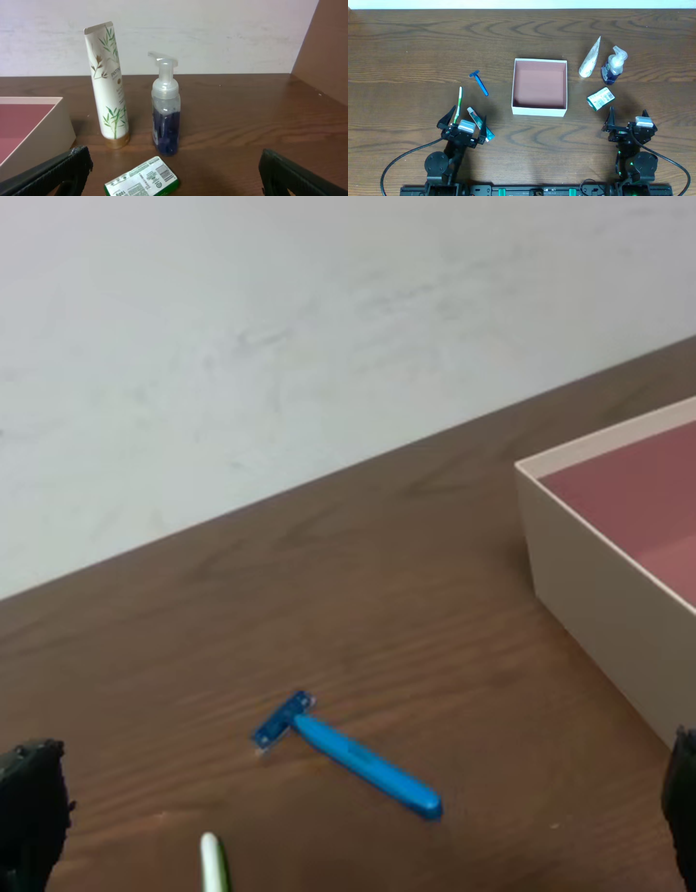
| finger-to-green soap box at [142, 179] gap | 6.7in |
